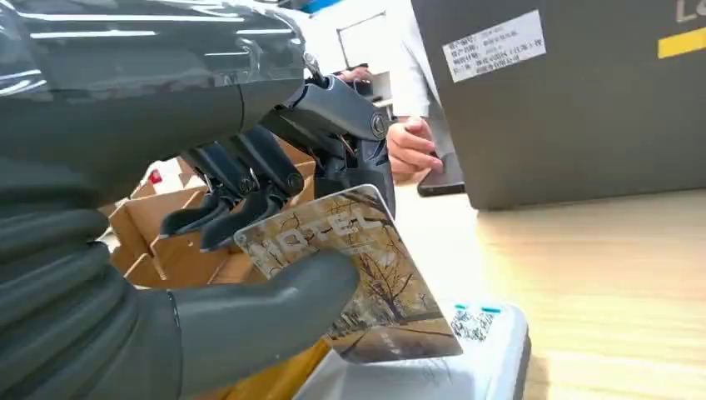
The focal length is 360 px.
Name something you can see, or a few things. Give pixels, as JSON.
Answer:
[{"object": "card", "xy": [358, 275]}, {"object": "white sensor", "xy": [466, 358]}]

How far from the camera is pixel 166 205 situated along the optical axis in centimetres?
27.3

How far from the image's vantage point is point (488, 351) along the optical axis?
153 millimetres

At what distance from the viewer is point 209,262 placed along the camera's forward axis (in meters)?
0.242
